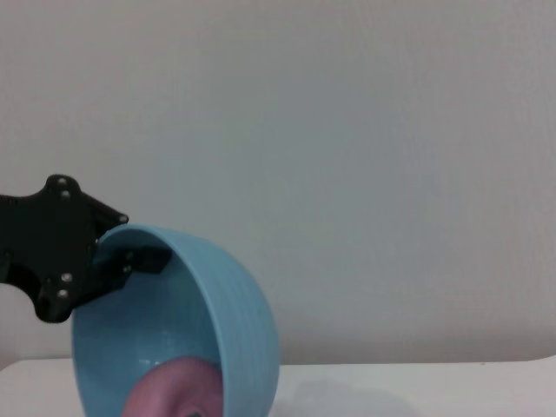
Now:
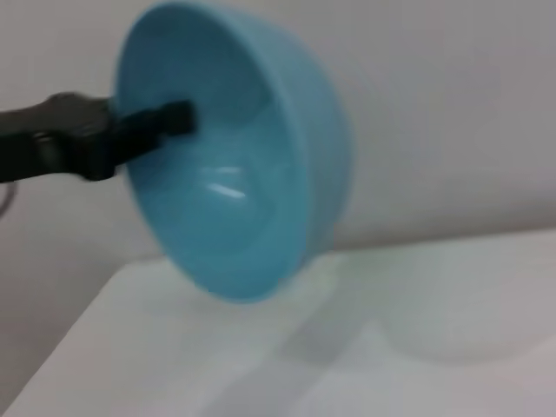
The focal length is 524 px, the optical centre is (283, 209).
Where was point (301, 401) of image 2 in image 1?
out of view
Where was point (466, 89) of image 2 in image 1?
[349, 241]
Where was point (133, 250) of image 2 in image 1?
[27, 346]
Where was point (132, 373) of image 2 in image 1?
out of view
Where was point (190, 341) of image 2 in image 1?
out of view
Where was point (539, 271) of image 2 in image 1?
[387, 399]
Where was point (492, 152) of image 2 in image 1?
[365, 296]
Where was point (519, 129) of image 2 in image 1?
[387, 281]
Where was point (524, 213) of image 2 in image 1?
[388, 355]
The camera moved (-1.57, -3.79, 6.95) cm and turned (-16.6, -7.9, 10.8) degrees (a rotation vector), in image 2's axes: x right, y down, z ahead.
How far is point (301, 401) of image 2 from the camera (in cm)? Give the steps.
In image 1: out of view, so can't triangulate
Estimated depth ≈ 39.5 cm
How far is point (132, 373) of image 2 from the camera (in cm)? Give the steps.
In image 1: out of view, so can't triangulate
Estimated depth ≈ 57.0 cm
